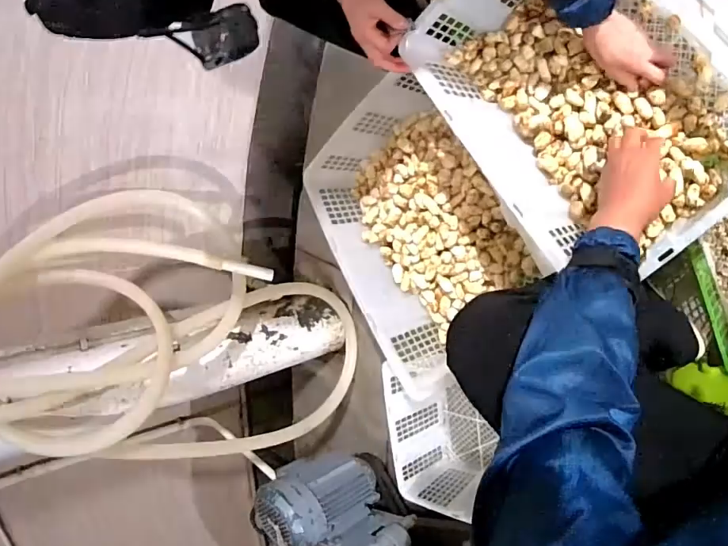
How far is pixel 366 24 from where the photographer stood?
61.2 centimetres

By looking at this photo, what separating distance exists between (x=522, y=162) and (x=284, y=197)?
3.455 feet

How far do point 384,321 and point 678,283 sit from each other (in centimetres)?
54.2

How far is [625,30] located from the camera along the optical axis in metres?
0.485

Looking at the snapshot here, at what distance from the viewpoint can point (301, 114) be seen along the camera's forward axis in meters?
1.474

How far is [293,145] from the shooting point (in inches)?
59.90

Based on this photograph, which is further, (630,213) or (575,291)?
(630,213)

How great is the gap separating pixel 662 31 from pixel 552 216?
0.325 meters

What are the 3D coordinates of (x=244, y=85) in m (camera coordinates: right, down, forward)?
(-0.397, -0.542, 1.376)

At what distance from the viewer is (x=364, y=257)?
3.091 ft

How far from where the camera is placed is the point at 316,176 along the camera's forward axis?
973 millimetres

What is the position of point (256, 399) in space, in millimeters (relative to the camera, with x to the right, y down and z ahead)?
(-440, 478, 1813)

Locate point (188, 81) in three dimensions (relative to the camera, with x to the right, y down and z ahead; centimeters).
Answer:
(-53.6, -50.6, 124.6)

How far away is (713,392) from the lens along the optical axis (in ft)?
1.887

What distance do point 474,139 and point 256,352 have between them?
0.748m

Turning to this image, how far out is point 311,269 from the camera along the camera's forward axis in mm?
1463

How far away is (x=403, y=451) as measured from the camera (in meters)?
1.094

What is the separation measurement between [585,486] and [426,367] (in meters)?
0.609

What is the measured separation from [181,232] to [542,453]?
4.166 feet
